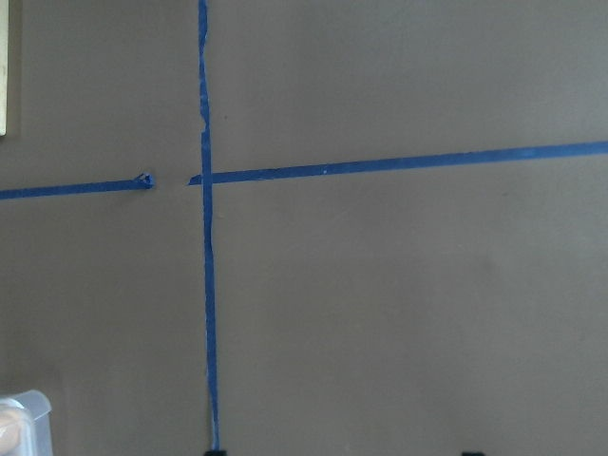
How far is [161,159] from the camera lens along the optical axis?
42.4 centimetres

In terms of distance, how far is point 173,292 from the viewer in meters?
0.42

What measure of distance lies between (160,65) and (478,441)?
44.1 cm

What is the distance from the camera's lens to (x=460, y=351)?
362mm

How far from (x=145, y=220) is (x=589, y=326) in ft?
1.29

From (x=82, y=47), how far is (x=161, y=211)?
0.631 feet

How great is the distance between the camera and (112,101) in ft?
1.44

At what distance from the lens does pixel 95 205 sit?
1.435ft

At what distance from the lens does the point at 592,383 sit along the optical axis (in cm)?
34.0

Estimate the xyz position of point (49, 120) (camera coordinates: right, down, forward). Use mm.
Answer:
(-263, -110, 452)

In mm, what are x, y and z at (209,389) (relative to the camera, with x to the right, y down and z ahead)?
(-88, 150, 406)

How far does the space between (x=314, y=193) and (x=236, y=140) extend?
91mm

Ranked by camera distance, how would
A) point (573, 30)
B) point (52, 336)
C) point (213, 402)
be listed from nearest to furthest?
point (573, 30) → point (213, 402) → point (52, 336)

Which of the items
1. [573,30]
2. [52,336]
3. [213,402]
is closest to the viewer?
[573,30]

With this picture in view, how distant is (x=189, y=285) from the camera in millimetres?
413

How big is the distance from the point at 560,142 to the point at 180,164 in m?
0.33

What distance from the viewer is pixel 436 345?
366 millimetres

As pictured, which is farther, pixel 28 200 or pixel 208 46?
pixel 28 200

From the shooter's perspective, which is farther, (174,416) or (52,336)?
(52,336)

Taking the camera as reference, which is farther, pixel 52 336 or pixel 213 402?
pixel 52 336

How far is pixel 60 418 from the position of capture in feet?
1.44

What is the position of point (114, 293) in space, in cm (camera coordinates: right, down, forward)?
(-18.7, 6.5, 43.0)

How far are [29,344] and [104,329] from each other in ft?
0.29
